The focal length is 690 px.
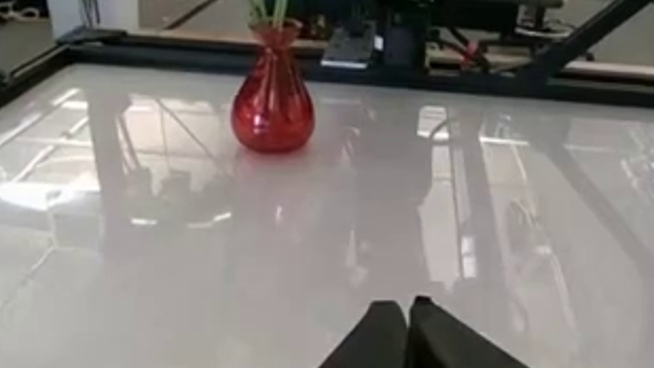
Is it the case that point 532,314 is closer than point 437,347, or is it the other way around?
point 437,347

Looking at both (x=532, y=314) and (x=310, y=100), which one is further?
(x=310, y=100)

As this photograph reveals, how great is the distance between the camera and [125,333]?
0.355 m

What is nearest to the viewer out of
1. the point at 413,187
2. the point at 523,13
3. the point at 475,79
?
the point at 413,187

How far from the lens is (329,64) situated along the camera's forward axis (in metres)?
0.734

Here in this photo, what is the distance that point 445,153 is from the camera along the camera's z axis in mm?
582

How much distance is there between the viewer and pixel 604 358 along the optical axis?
0.349 m

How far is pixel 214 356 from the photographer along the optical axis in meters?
0.341

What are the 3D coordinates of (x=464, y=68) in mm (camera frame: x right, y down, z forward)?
(149, -124, 744)

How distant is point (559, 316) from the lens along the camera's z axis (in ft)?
1.254

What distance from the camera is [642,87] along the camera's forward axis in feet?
2.382

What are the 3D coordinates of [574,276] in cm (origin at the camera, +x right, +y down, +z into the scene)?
(15.4, 5.7, 41.9)

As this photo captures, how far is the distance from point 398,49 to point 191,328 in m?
0.449

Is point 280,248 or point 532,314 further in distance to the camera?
point 280,248

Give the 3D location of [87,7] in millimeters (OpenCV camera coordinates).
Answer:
(-421, -311, 1231)

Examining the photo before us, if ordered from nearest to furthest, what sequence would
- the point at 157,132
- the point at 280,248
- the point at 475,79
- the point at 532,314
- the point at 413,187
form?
the point at 532,314 → the point at 280,248 → the point at 413,187 → the point at 157,132 → the point at 475,79

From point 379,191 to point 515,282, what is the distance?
0.454ft

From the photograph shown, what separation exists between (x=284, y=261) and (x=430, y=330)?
0.333 metres

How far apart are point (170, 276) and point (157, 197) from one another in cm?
10.1

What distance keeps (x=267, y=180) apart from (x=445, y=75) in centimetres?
28.8

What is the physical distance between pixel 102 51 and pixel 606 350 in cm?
61.2

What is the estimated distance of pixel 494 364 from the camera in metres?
0.080

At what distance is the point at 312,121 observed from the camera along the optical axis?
1.835ft
